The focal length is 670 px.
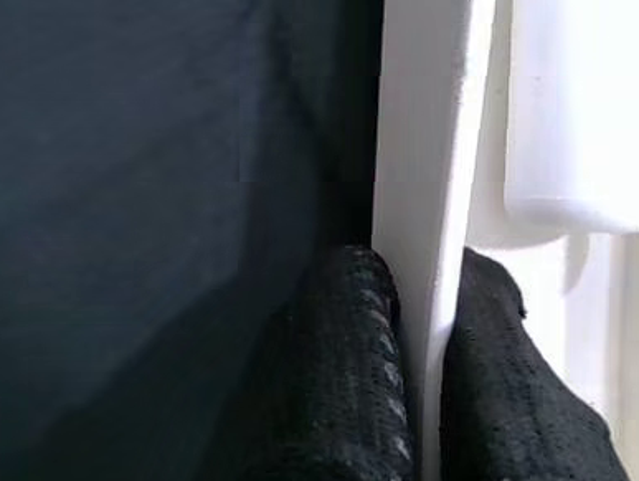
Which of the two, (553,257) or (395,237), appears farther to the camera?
(553,257)

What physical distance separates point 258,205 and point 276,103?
15 mm

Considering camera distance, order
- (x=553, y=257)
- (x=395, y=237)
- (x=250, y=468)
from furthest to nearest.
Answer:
(x=553, y=257) → (x=395, y=237) → (x=250, y=468)

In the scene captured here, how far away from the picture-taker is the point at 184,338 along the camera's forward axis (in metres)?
0.094

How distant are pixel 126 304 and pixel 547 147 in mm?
71

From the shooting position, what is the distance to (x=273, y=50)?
0.097 metres

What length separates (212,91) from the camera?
93 mm

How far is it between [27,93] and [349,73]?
0.045 metres

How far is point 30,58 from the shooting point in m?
0.082

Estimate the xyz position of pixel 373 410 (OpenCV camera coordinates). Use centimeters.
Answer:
(0.5, 1.6, 6.1)

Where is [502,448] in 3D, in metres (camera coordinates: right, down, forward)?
(0.017, 0.019, 0.059)

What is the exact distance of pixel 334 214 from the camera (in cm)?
10.3

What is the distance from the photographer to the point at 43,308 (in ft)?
0.276

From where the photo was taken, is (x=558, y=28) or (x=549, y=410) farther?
(x=558, y=28)

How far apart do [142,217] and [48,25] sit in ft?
0.085

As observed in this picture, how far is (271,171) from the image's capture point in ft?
0.322

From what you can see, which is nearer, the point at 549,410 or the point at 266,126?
the point at 549,410

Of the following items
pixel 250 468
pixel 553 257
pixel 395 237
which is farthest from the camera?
pixel 553 257

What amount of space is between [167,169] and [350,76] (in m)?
0.032

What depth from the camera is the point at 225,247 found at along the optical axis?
95mm

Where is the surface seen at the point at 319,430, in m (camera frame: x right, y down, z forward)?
(0.000, 0.017, 0.058)

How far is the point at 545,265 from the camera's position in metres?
0.149

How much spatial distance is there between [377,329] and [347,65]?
0.049 meters
